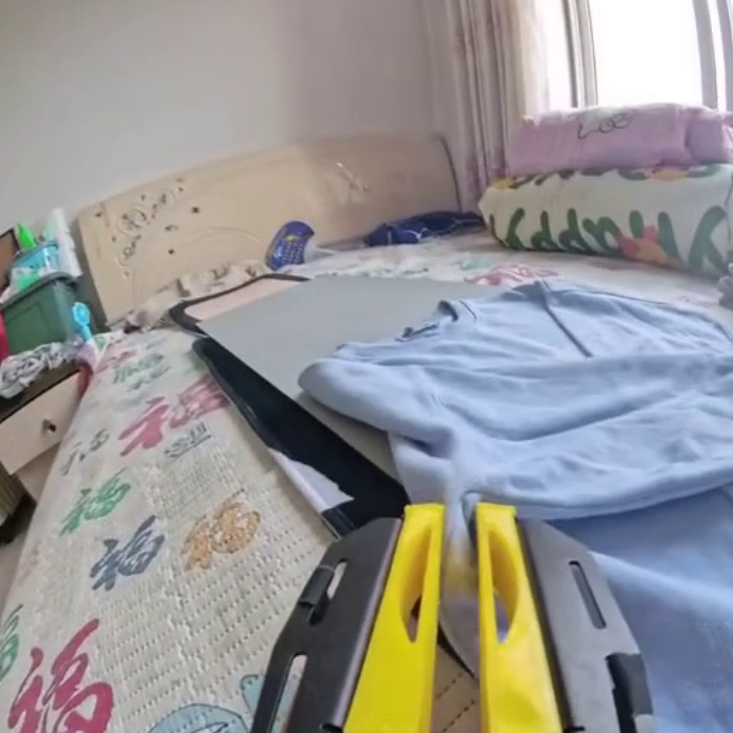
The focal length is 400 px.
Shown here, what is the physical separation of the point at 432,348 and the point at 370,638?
1.421 feet

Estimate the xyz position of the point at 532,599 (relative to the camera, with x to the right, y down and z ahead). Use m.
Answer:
(0.036, 0.050, 0.071)

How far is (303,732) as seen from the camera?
4.8 cm

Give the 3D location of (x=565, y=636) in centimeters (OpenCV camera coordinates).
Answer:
(3.8, 5.1, 5.8)

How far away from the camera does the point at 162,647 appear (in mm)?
206

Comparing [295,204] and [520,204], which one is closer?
[520,204]

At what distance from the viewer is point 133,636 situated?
220 mm

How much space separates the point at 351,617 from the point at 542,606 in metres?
0.042

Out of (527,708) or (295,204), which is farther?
(295,204)

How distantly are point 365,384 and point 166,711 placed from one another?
12.25 inches

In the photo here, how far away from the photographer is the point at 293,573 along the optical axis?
0.235 metres

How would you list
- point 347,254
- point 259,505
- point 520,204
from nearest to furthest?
point 259,505 < point 520,204 < point 347,254

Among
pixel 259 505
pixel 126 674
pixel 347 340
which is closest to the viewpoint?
pixel 126 674

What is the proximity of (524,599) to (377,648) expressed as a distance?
0.113 ft

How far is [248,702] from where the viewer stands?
15.7 cm

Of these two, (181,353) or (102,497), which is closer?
(102,497)

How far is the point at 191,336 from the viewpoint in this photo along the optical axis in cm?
117.0

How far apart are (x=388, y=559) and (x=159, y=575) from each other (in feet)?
0.902

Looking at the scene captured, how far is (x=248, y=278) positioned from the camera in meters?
1.786

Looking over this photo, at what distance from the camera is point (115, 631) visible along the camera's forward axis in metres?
0.226

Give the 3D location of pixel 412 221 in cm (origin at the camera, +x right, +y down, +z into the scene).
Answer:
(22.1, -81.3, 220.5)

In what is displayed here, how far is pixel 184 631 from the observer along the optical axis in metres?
0.215

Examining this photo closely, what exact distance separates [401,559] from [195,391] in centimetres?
64.2
